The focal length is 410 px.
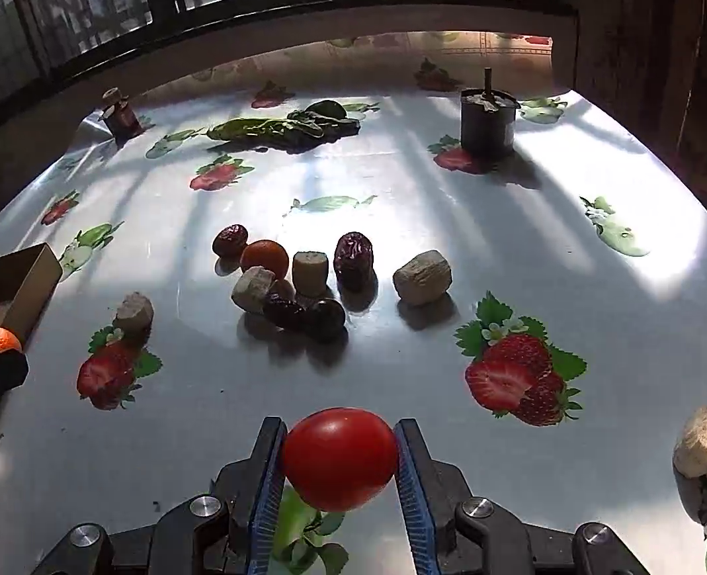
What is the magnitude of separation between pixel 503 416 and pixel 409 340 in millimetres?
71

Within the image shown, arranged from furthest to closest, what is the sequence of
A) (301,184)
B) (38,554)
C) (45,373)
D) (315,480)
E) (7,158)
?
(7,158) → (301,184) → (45,373) → (38,554) → (315,480)

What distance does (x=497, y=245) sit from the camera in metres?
0.285

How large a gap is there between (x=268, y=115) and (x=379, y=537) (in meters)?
0.549

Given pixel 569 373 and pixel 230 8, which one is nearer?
pixel 569 373

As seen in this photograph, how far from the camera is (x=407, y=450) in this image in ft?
0.329

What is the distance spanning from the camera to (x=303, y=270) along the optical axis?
0.258 metres

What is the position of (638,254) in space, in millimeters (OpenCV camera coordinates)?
(220, -31, 257)

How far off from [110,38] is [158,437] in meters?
1.662

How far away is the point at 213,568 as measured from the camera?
5.9 centimetres

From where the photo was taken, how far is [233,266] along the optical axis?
29.9 centimetres

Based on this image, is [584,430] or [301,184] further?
[301,184]

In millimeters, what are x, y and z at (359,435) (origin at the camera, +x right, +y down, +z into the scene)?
(2, 38, 101)

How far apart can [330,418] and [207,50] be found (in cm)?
136.4

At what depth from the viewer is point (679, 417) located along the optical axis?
0.547ft

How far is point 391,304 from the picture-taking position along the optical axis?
0.832 ft

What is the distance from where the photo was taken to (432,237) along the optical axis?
0.977ft

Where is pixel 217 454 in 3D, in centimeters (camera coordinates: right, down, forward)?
(-7.1, 8.7, 19.1)

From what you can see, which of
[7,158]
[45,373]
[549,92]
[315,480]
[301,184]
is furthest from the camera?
[7,158]

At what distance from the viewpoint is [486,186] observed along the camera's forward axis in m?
0.343

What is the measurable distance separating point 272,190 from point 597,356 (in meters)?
0.307

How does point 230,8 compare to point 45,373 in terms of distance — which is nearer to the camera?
point 45,373

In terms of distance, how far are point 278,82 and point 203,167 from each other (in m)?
0.272
